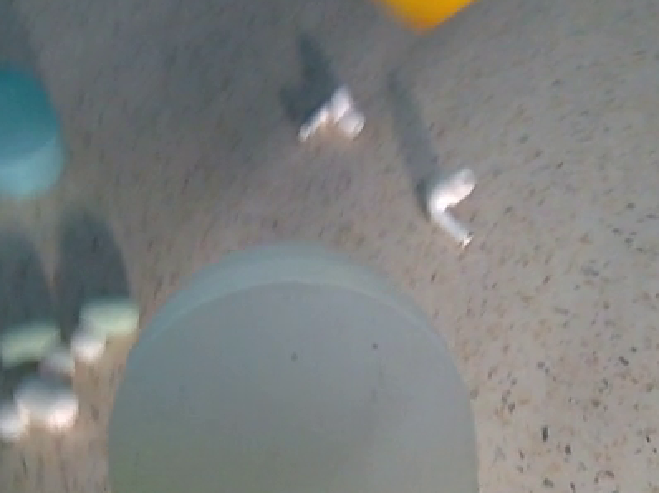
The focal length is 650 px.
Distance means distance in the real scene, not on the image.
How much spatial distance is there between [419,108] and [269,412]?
27.6 centimetres

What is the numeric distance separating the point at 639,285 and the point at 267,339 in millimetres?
249

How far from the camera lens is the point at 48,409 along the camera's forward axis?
0.650ft

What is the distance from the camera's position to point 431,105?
0.32 m

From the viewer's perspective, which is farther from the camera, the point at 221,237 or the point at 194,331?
the point at 221,237

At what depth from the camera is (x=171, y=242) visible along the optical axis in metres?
0.26

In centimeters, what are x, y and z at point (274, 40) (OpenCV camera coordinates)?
(-2.9, -10.5, 34.0)

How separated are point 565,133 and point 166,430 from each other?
0.987 ft

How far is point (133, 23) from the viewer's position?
1.097 feet

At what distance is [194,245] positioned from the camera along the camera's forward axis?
258 mm

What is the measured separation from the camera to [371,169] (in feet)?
0.96

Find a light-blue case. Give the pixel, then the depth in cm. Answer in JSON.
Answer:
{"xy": [4, 129], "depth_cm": 24.8}

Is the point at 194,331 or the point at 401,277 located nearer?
the point at 194,331

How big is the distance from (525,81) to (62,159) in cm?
23.0

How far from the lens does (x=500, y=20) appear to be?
0.37 m

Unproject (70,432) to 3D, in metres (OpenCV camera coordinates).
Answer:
(-0.086, 0.062, 0.206)

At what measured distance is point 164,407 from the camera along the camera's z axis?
6.2cm

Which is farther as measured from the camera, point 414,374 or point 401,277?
point 401,277

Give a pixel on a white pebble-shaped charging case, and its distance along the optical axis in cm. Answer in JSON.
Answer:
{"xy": [290, 469], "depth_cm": 6.2}
